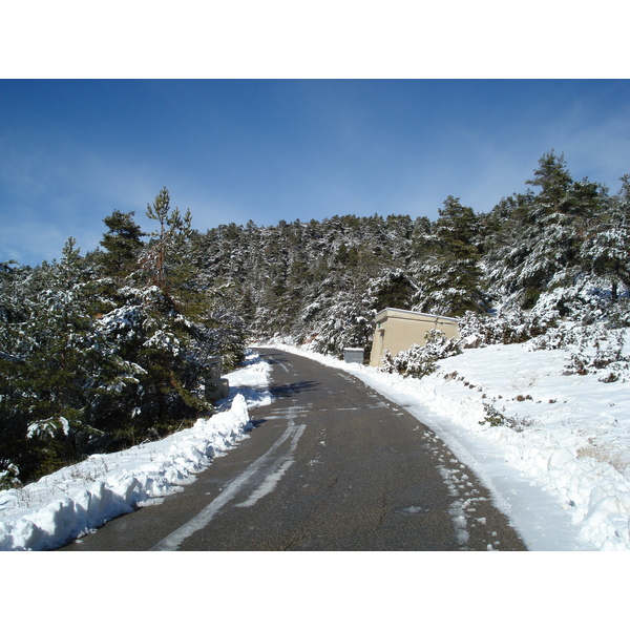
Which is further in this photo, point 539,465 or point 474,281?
point 474,281

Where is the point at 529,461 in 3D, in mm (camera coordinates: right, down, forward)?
(3168, 2161, 5648)

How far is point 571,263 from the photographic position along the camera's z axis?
834 inches

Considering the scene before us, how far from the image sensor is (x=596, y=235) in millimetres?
14891

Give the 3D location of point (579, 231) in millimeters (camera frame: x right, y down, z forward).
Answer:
(13797, -4361, 20000)

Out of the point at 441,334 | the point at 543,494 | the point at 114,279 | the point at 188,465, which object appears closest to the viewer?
the point at 543,494

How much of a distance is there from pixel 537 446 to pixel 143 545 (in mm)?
5528

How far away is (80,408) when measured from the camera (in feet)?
32.5

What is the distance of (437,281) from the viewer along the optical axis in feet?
93.8

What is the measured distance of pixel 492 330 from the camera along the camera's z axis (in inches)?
728

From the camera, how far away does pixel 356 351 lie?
29.5 meters

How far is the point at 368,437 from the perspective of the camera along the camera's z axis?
7840 mm

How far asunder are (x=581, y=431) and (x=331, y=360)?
26.6 metres

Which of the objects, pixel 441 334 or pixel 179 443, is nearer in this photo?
pixel 179 443

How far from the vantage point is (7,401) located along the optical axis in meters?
8.74

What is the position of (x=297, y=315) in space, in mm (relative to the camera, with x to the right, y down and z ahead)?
(-2714, 82, 59969)

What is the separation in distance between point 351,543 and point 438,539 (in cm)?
81

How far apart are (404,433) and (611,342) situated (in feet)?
22.6

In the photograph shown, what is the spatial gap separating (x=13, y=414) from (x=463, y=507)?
10.8 metres

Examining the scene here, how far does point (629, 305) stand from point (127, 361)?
50.6 ft

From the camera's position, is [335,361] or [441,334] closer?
[441,334]

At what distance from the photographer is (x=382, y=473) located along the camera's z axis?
18.3 ft

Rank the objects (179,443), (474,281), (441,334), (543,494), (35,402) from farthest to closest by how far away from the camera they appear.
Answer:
(474,281) > (441,334) > (35,402) > (179,443) > (543,494)
